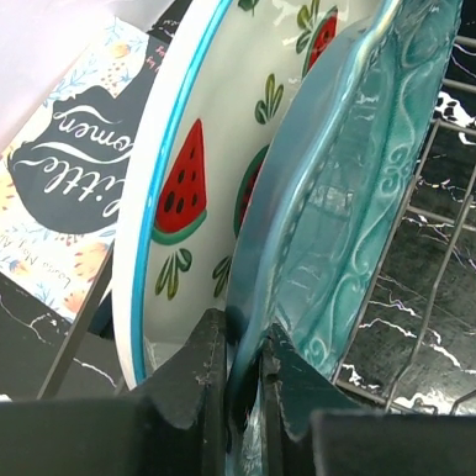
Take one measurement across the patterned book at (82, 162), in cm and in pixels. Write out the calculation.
True size ~ 19.4 cm
Opposite edges: (4, 273), (165, 45)
Apparent size = sqrt((165 - 4)**2 + (273 - 45)**2) = 279 px
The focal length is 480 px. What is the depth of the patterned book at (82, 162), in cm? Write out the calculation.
Distance = focal length * true size / apparent size = 480 * 19.4 / 279 = 33.4 cm
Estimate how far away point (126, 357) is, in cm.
11.8
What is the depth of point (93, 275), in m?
0.300
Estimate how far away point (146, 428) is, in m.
0.040
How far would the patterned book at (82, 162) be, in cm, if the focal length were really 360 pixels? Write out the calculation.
Distance = focal length * true size / apparent size = 360 * 19.4 / 279 = 25.0 cm
